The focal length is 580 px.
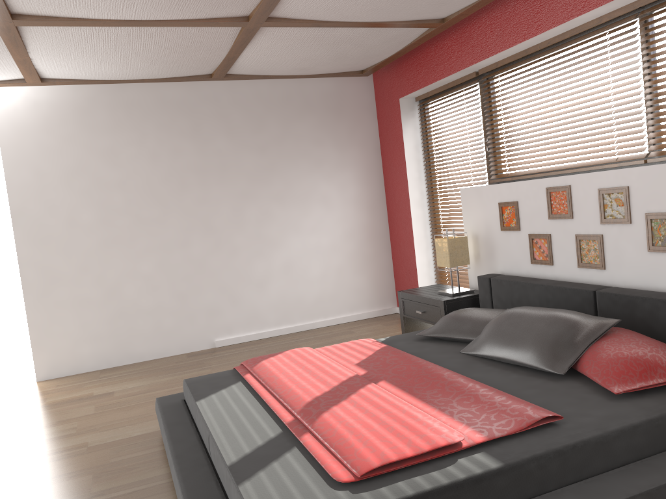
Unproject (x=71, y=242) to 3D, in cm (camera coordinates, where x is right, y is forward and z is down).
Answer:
(-221, 488, -6)

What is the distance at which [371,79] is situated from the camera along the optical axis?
5.82 metres

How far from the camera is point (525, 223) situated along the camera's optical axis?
3.83m

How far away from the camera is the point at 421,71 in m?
4.97

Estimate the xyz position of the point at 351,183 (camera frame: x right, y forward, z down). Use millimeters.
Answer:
(186, 5779, -661)

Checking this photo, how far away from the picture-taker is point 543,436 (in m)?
1.99

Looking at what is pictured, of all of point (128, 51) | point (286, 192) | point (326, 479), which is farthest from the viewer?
point (286, 192)

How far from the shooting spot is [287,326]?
558cm

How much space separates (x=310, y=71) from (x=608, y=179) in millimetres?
2702

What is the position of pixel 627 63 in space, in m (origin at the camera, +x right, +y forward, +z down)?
(1.67, 3.28, -1.06)

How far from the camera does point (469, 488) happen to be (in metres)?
1.75

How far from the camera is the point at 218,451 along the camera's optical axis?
7.18 feet

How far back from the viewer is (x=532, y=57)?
3957mm

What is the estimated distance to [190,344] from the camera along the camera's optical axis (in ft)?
17.2

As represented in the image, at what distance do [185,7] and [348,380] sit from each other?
217cm

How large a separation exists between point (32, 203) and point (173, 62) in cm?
176

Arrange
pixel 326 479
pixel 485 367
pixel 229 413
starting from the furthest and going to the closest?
1. pixel 485 367
2. pixel 229 413
3. pixel 326 479

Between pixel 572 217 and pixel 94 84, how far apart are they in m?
3.72

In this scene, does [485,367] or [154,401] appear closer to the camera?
[485,367]

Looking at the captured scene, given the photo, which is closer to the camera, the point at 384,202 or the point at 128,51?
the point at 128,51

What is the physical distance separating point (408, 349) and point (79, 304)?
3.05 metres

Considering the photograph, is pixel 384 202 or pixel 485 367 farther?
pixel 384 202

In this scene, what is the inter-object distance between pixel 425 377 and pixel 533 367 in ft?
1.62
